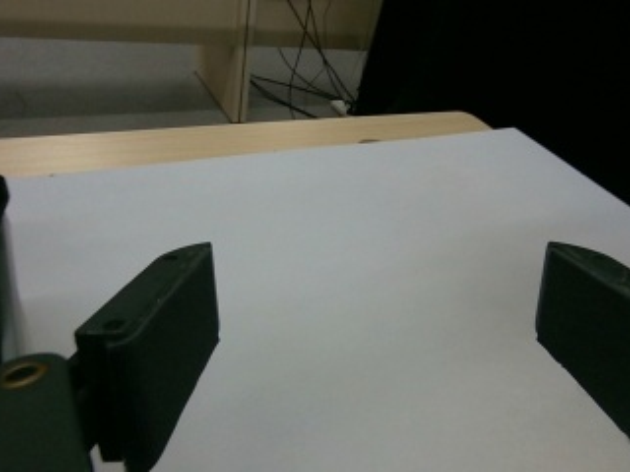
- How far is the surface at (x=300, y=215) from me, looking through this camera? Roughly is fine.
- 389 mm
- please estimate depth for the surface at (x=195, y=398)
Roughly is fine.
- 245 mm
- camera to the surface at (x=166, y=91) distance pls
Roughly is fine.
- 2058 mm
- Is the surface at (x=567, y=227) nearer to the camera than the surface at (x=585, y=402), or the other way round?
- The surface at (x=585, y=402)
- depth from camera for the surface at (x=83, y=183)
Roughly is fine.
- 367 mm
